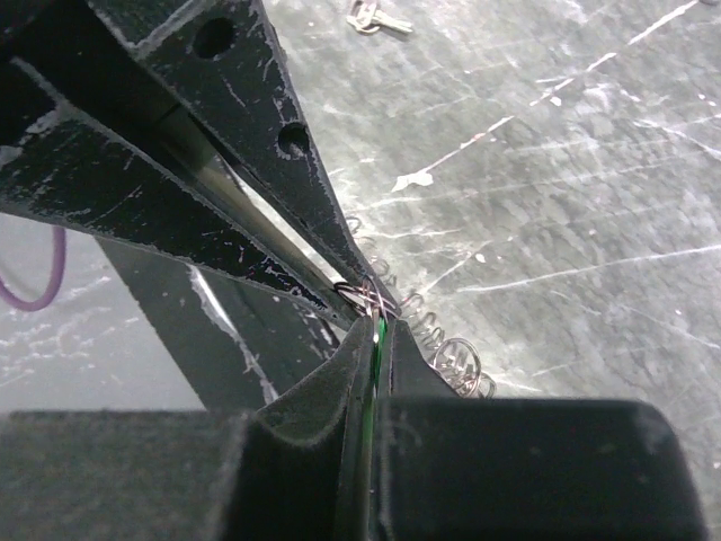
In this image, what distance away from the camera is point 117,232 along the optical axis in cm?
10.1

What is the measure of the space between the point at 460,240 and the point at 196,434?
37.3 centimetres

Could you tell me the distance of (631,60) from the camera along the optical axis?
379 millimetres

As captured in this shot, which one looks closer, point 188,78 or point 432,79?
point 188,78

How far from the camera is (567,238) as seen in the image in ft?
1.270

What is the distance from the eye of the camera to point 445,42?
38.9cm

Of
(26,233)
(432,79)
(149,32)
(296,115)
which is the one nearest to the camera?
(149,32)

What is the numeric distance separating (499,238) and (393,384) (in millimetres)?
323

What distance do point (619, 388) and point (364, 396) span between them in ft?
1.233

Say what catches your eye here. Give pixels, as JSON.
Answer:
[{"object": "plain silvery key", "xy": [374, 16]}]

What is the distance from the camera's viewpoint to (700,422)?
38.4 cm

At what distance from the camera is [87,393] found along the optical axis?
0.417m

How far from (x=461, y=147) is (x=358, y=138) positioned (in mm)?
83

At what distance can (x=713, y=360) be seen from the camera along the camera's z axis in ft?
1.250

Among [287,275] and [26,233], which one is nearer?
[287,275]

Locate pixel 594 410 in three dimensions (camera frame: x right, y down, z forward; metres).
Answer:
(0.016, 0.010, 0.033)

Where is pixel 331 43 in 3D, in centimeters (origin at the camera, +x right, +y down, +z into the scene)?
(-2.2, -18.3, 39.6)

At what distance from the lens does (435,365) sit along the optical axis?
1.306ft
